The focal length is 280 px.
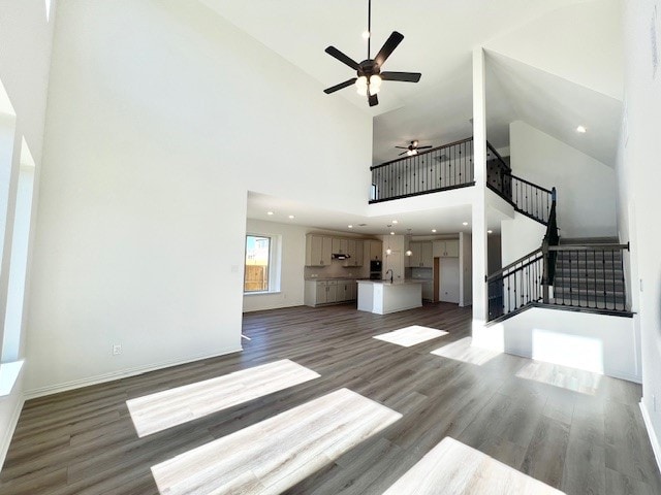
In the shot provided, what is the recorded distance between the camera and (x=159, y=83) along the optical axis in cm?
368

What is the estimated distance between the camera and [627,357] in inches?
139

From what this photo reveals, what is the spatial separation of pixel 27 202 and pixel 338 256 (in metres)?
7.79

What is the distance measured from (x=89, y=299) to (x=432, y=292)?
1008 centimetres

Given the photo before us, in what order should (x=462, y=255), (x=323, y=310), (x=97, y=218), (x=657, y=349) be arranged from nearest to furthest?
(x=657, y=349), (x=97, y=218), (x=323, y=310), (x=462, y=255)

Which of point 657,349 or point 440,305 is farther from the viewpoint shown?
point 440,305

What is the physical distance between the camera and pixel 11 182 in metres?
1.89

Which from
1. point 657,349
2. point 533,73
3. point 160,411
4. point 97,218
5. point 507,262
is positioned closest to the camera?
point 657,349

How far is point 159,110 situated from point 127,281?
2.26m

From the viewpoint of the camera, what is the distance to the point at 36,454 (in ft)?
6.69

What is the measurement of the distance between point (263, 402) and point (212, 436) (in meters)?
0.62

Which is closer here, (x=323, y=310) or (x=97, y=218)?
(x=97, y=218)

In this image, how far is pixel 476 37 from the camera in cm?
468

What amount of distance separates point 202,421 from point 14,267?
89.2 inches

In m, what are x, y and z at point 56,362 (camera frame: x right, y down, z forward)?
(-2.94, 1.24, 2.95)

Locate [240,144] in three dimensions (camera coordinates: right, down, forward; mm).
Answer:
(-1451, -1650, 4418)

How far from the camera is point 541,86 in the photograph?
4.80 metres

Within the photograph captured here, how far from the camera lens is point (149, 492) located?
5.55 feet

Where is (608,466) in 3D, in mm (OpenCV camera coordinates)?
(1990, 1569, 1967)

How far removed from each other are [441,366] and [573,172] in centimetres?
647

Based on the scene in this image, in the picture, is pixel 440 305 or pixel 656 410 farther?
pixel 440 305

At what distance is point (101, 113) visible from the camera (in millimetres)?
3254

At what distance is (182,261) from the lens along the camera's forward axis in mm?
3814
